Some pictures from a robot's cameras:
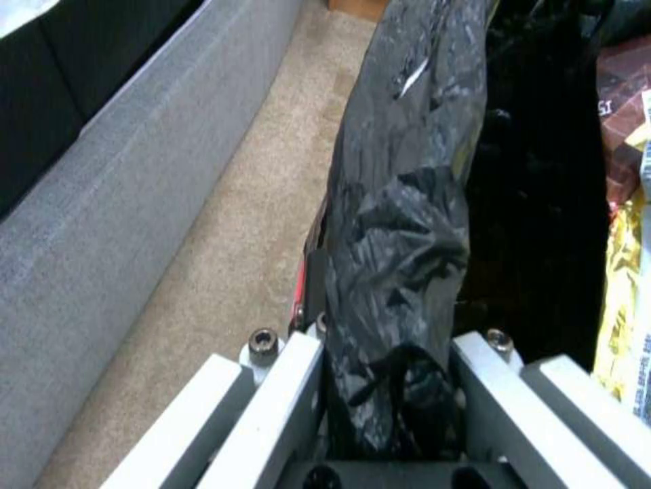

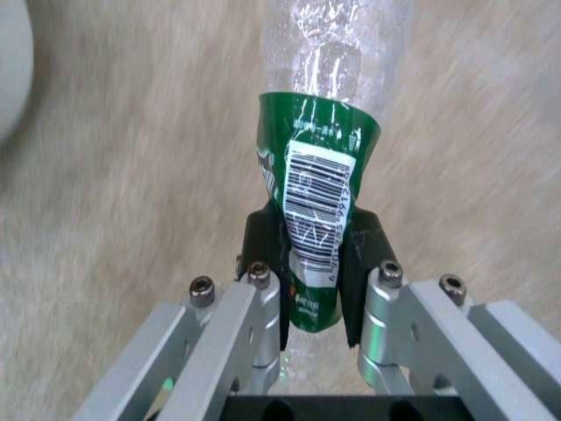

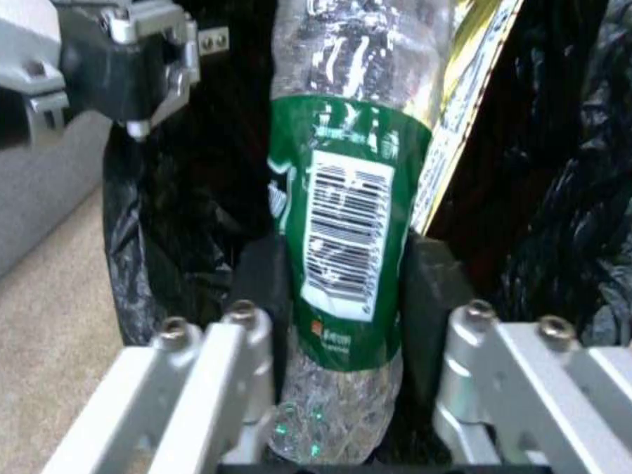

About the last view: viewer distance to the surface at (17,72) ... 13.8 cm.
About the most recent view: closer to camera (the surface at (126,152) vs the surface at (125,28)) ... The surface at (125,28).
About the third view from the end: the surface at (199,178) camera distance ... 49.5 cm.
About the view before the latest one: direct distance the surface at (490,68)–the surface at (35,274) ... 66.4 cm.
